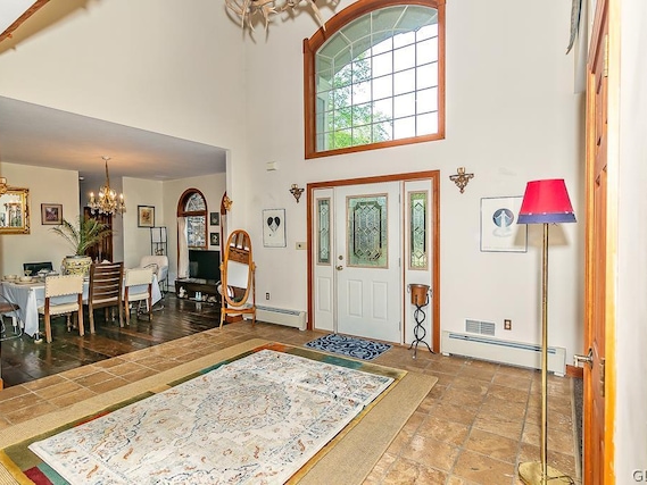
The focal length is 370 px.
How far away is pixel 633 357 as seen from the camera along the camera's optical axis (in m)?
0.74

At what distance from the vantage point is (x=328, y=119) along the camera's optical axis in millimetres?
5417

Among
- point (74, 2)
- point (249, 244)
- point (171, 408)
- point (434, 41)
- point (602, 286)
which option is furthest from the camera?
point (249, 244)

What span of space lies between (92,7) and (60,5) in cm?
37

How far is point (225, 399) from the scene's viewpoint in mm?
3067

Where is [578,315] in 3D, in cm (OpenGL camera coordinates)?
(252, -72, -377)

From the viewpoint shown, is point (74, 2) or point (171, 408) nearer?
point (171, 408)

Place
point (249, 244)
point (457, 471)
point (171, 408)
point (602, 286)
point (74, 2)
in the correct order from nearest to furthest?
1. point (602, 286)
2. point (457, 471)
3. point (171, 408)
4. point (74, 2)
5. point (249, 244)

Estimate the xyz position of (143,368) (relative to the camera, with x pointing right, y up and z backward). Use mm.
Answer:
(-1902, -1336, -3838)

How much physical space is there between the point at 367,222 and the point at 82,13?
4.03 metres

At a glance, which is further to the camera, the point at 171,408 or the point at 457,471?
the point at 171,408

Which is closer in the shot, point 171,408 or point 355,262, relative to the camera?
point 171,408

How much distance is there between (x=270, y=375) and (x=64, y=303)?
3362mm

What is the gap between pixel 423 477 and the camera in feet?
7.20

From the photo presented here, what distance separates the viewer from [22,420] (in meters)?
2.72

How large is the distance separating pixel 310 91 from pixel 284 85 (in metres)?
0.48

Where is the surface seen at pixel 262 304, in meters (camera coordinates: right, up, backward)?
(-1.00, -1.01, -5.95)

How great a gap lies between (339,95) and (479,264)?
301cm

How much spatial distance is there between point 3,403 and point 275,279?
3.50m

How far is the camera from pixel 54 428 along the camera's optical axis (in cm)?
257

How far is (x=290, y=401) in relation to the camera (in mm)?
3048

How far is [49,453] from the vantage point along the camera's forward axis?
2.25 m

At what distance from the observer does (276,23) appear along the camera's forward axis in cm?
567
